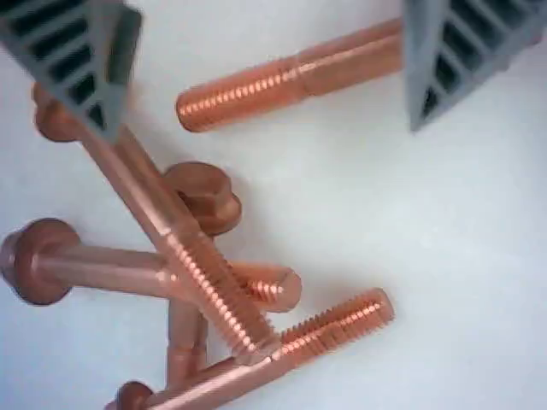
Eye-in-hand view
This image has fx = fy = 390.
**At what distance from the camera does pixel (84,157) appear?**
~162 mm

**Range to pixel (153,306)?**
~152 mm

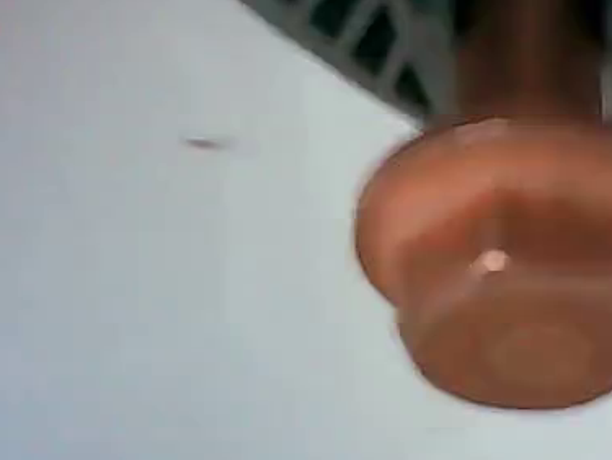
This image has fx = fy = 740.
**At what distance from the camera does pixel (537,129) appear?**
~64 mm

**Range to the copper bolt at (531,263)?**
~62 mm

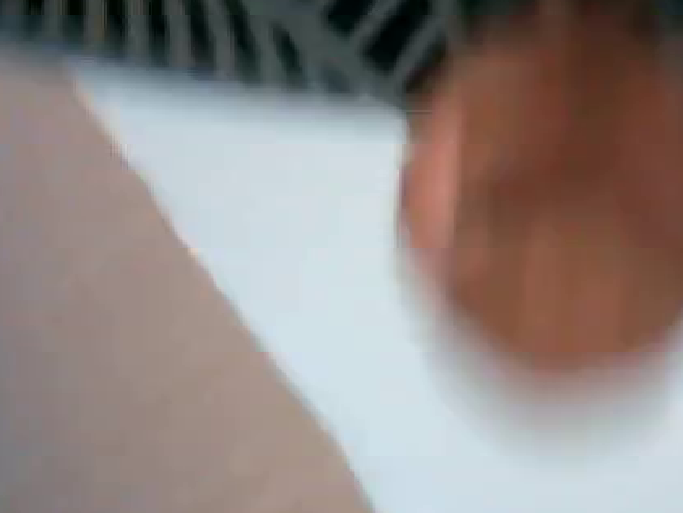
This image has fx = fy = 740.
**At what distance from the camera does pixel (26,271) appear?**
~257 mm

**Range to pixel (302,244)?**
~294 mm

